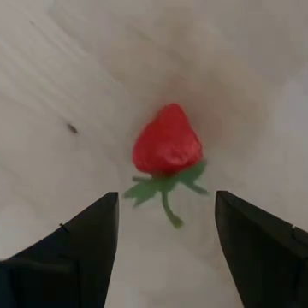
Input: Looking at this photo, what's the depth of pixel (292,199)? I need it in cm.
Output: Roughly 16.2 cm from the viewpoint.
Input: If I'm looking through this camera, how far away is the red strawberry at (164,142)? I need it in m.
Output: Depth: 0.123 m.
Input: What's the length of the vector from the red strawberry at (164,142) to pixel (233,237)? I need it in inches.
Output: I'd say 2.0 in.
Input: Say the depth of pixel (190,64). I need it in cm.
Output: Pixel (190,64) sits about 13.4 cm away.
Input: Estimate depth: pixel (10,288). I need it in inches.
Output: Pixel (10,288) sits about 1.3 in away.
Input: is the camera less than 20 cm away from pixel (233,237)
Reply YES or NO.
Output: YES
